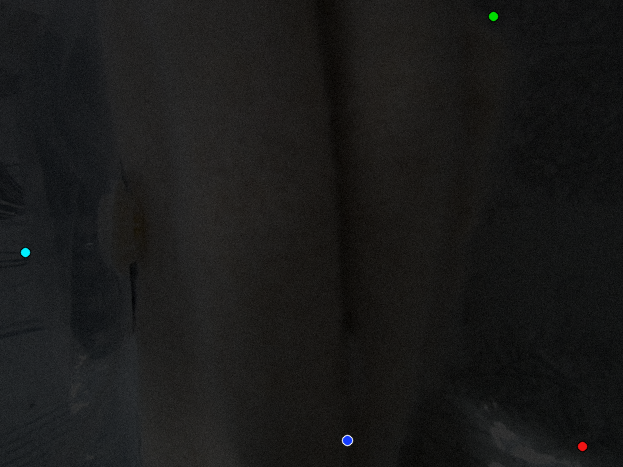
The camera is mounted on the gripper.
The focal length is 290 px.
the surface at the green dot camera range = 7.6cm
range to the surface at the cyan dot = 58.1cm
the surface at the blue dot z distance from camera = 6.6cm
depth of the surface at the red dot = 7.6cm
